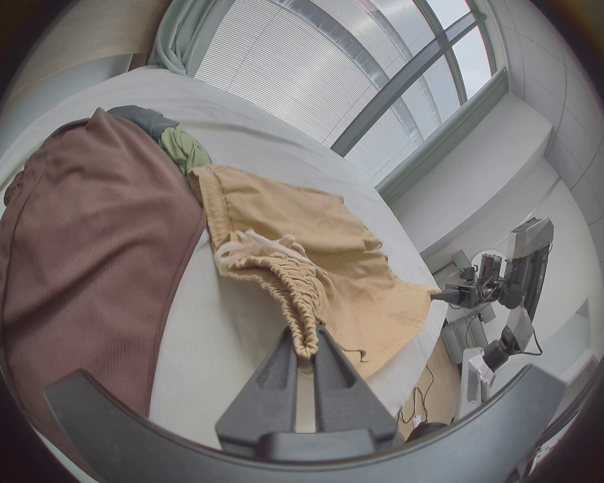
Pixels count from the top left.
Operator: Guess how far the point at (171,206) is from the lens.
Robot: Around 0.144 m.
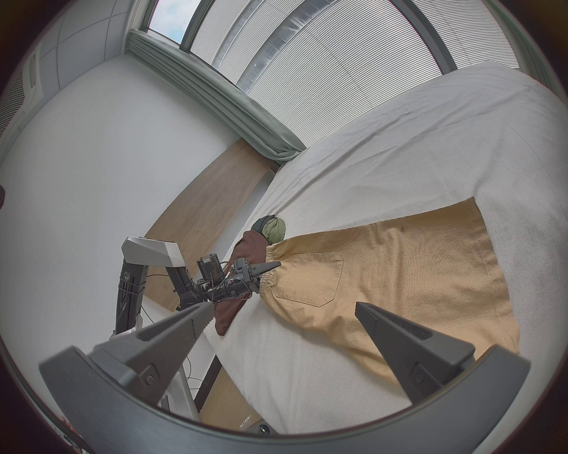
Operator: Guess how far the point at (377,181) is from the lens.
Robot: Around 0.367 m.
